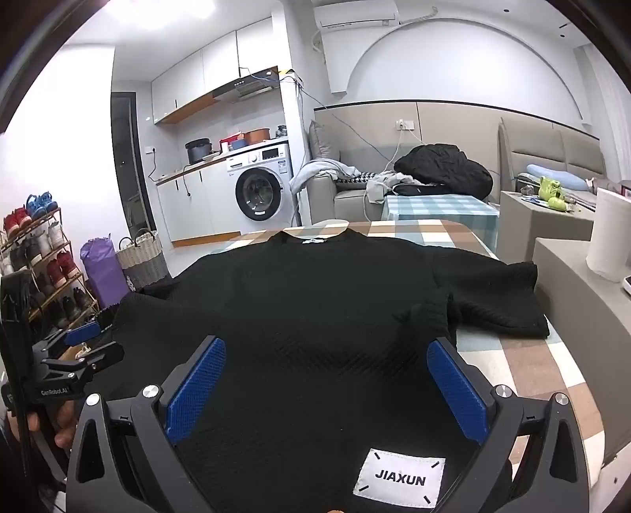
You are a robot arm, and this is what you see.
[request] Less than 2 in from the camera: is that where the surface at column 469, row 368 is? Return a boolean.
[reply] False
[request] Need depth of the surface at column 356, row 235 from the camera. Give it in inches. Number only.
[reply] 22.9
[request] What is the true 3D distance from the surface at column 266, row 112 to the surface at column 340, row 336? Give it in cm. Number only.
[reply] 323.1
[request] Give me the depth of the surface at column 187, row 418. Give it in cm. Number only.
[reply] 6.8
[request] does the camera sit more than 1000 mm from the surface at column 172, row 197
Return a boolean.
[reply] True
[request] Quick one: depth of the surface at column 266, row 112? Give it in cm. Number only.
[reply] 255.3
